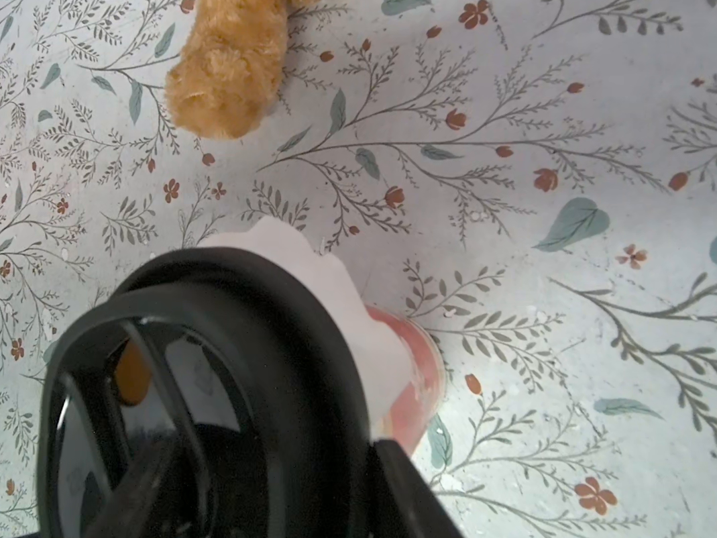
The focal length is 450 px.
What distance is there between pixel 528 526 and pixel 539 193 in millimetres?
151

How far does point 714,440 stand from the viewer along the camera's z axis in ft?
0.755

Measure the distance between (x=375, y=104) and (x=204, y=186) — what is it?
13.9 centimetres

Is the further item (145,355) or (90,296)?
(90,296)

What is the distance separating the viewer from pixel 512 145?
261 mm

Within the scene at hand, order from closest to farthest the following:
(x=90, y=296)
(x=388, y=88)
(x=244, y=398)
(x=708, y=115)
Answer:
(x=244, y=398), (x=708, y=115), (x=388, y=88), (x=90, y=296)

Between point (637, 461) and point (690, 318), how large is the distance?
0.208ft

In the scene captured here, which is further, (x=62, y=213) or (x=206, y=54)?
(x=62, y=213)

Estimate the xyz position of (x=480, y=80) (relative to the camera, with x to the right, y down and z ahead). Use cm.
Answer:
(6.8, -10.2, 26.8)

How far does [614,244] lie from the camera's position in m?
0.244

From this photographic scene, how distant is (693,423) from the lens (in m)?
0.232

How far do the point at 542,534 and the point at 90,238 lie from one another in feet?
1.178

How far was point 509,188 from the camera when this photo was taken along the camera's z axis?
0.853ft

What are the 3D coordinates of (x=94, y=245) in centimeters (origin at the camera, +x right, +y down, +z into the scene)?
(-22.6, -1.8, 35.3)

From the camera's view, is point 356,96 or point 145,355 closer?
point 145,355

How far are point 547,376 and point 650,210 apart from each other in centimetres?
8.8

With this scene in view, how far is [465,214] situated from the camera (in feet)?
0.872

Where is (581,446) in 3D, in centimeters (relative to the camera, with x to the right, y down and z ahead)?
(9.9, 7.4, 24.3)

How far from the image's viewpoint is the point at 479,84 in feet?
0.880

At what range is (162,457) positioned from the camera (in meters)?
0.086

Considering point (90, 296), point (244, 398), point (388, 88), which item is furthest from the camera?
point (90, 296)

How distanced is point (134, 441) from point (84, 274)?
0.307 m

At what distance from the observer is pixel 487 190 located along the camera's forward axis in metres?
0.263
